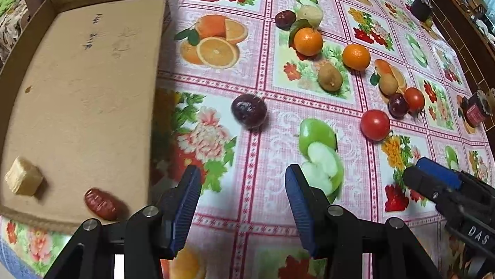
How far is it from the dark purple plum seen at (248,108) over to the cardboard tray seen at (72,98)?
(A) 17.6 cm
(B) 37.2 cm
A

Say the depth of the dark purple plum seen at (248,108).
(A) 11.8 cm
(B) 17.4 cm
B

Can you estimate how wide the dark purple plum seen at (248,108) actually is?
(A) 1.5 cm
(B) 3.0 cm
B

